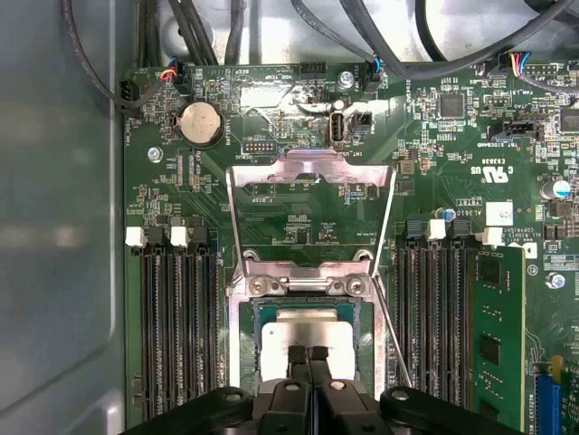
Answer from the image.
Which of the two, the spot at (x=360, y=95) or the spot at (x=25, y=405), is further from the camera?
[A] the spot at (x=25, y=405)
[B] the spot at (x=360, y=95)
[B]

